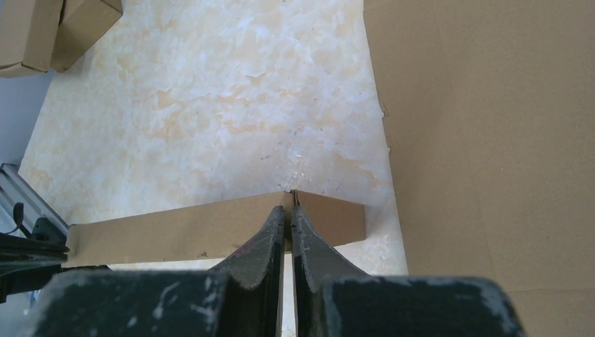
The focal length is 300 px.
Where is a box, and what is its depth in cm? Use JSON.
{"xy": [197, 232], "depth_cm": 17.3}
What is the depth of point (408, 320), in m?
0.03
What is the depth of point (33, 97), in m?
0.59
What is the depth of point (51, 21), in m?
0.45
